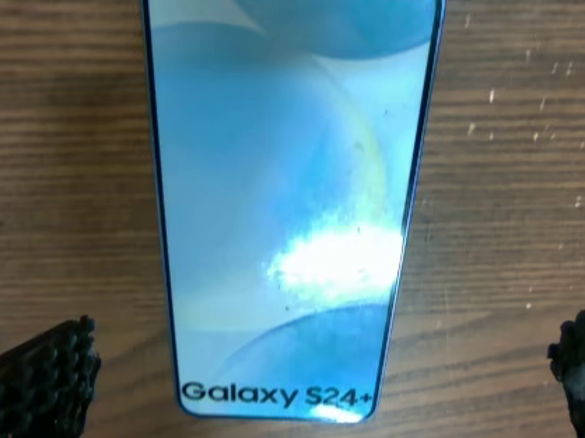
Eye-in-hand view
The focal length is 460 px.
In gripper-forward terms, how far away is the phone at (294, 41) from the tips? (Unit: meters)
0.048

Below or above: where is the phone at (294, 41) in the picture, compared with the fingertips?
Above

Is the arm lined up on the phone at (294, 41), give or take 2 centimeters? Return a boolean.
False

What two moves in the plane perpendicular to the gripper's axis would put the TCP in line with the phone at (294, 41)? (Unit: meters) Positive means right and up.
[-0.004, 0.055]

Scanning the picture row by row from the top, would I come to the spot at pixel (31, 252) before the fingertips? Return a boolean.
True

